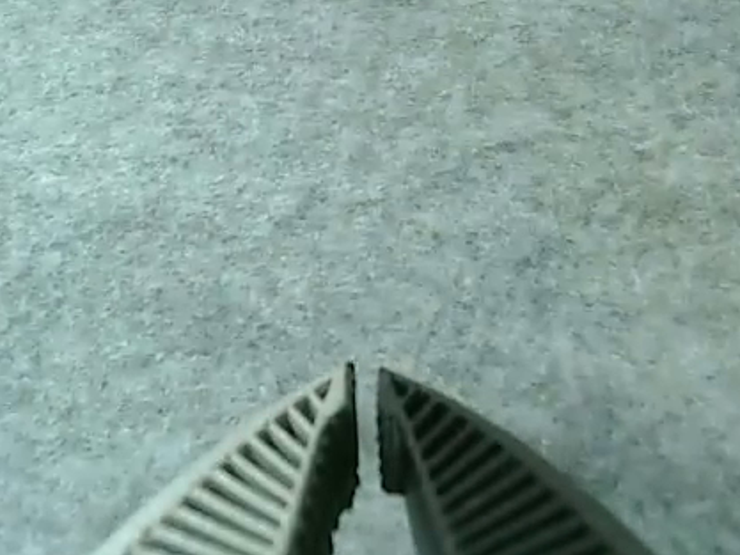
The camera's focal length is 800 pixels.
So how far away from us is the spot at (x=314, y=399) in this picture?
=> 123 mm.
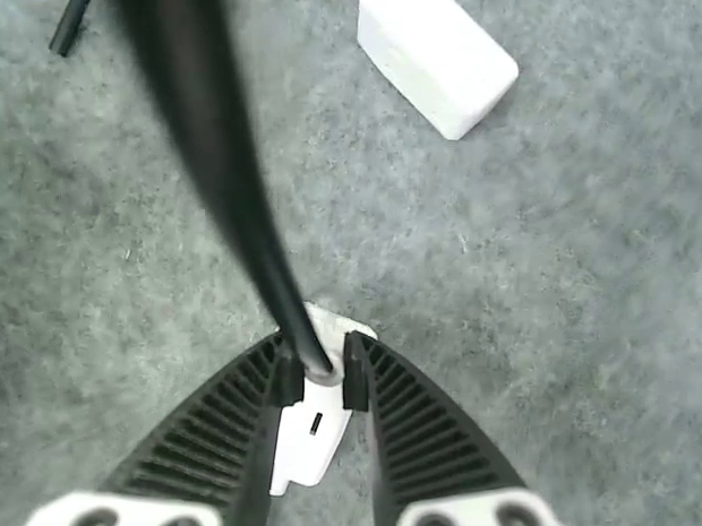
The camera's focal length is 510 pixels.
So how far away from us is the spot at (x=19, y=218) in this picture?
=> 165 mm.
